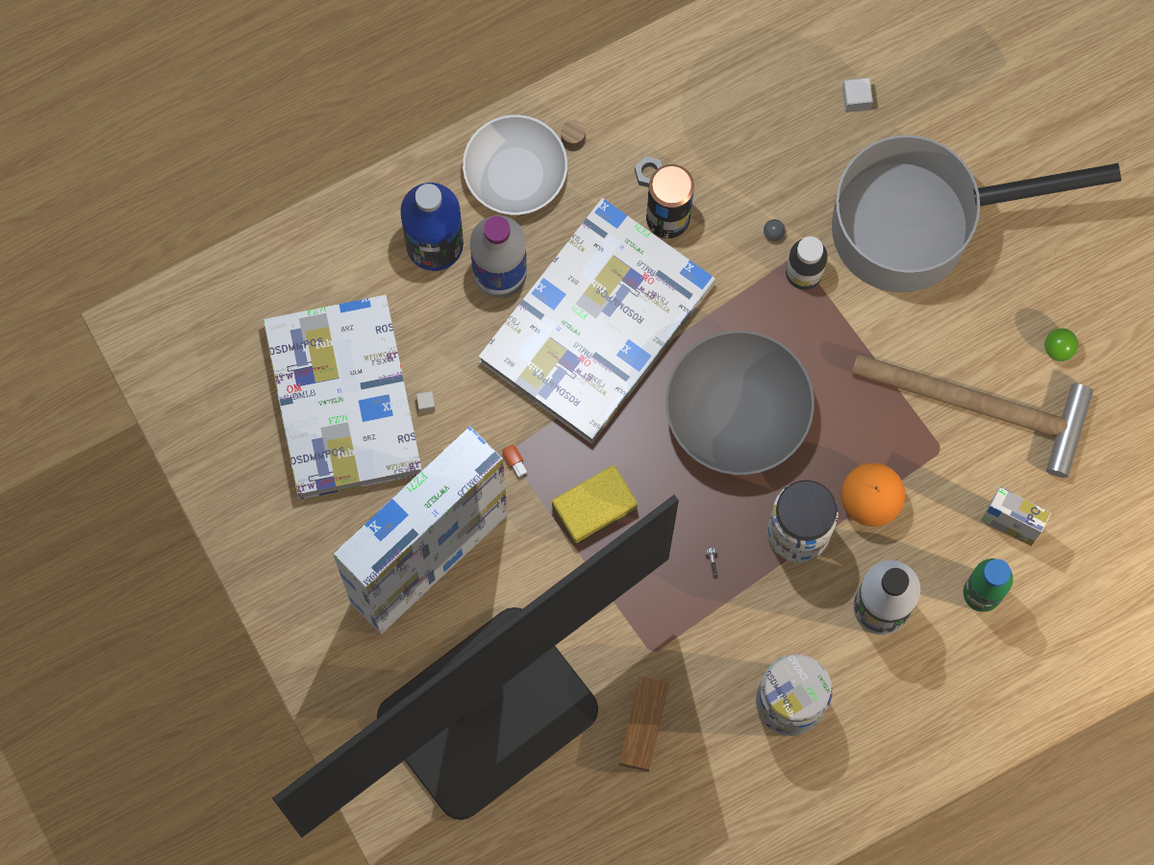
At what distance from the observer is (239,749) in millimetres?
4513

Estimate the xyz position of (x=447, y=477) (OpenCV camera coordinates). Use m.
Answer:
(-0.141, 0.049, 3.457)

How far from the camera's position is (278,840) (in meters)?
4.484

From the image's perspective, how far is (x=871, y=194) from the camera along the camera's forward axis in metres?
3.843

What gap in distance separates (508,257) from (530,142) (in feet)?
0.733

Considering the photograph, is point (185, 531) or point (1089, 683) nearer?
point (1089, 683)

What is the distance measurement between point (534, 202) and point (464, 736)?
2.140ft

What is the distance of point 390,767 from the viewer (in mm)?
3513

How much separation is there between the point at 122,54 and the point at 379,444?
1252 millimetres

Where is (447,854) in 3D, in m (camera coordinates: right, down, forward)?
(-0.149, 0.487, 3.660)

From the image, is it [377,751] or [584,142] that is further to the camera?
[584,142]

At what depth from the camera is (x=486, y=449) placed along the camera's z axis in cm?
346.4

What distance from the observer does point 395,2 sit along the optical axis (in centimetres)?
477.5

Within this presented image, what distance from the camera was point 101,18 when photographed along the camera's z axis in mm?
4767

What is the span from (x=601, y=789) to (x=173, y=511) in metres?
1.140

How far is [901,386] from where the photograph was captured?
12.378ft

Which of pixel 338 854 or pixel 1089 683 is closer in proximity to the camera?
pixel 1089 683
